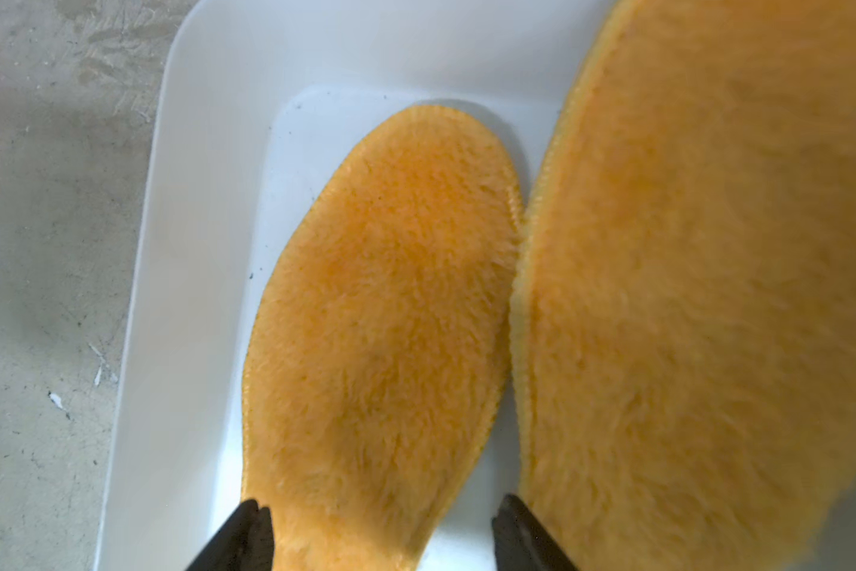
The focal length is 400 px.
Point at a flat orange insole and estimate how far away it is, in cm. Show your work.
Pixel: (384, 307)
Edge pixels: (243, 367), (502, 393)
Size in pixels = sqrt((502 - 243)**2 + (393 - 367)**2) = 260 px
Real size ~ 7.8 cm
Distance = focal length * real size / size in pixels = 400 * 7.8 / 260 = 12.0 cm
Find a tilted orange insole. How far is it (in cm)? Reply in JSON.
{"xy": [736, 243], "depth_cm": 8.7}
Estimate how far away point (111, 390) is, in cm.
15.5
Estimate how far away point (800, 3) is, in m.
0.082
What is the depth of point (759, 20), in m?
0.084
